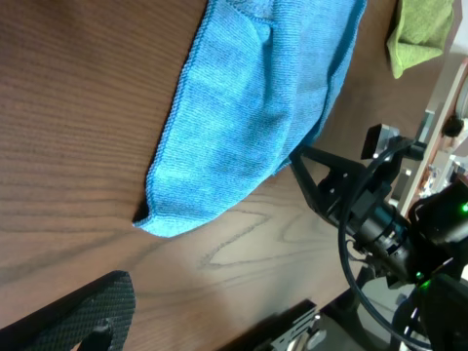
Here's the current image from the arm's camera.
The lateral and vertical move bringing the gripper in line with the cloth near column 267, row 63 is 0.006 metres to the left and 0.039 metres up.
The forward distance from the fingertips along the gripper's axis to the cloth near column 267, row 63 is 0.217 metres.
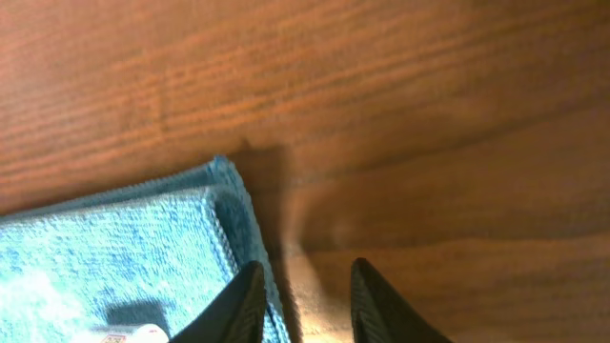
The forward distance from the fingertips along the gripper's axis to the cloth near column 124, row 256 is 0.018 metres.
